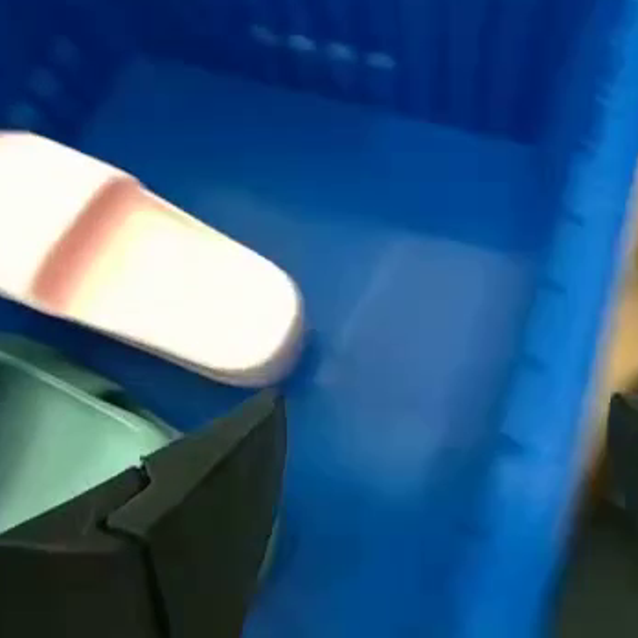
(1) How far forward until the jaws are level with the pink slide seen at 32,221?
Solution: 23.2 centimetres.
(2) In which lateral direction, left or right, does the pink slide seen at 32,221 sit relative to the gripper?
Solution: Left.
